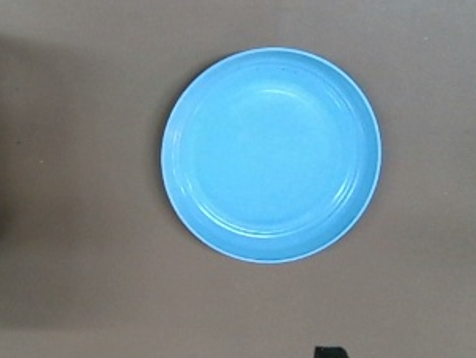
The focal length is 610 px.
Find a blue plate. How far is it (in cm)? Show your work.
Location: (270, 161)
Edge pixels: (161, 155), (380, 155)
Apparent size = 380 - 161 = 219 px
Physical size ~ 19.9 cm
Depth = focal length * physical size / apparent size = 610 * 19.9 / 219 = 55.4 cm
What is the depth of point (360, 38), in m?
0.554
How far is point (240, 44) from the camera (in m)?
0.553
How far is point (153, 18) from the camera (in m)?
0.548
